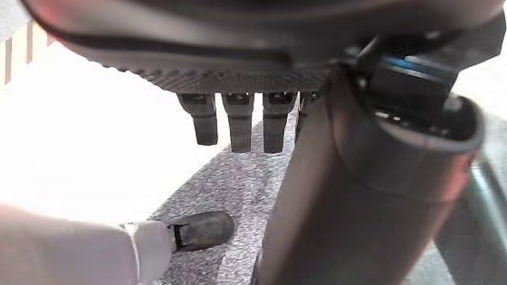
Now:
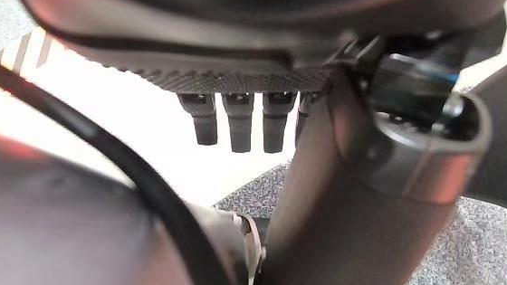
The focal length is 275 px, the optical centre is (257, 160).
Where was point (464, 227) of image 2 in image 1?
hidden
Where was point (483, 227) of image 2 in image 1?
hidden
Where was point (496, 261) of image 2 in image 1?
hidden
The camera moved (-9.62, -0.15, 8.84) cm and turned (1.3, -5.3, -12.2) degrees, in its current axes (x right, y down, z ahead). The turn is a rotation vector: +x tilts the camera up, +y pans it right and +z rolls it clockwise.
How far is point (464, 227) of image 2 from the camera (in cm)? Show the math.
In image 1: hidden, so can't triangulate
Depth by eye ≈ 49.6 cm
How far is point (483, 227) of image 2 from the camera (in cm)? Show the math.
In image 1: hidden, so can't triangulate
Depth by eye ≈ 49.8 cm
